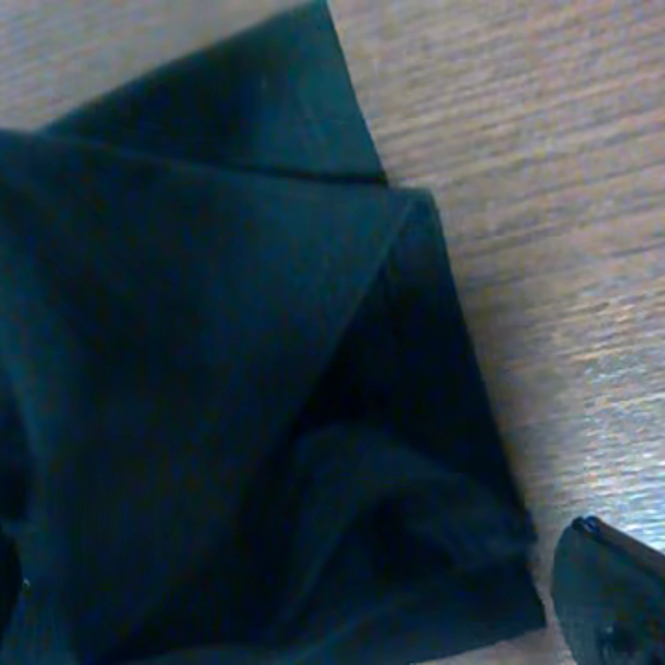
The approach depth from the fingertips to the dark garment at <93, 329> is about 5 cm.
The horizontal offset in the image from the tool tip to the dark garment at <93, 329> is 4 cm left.
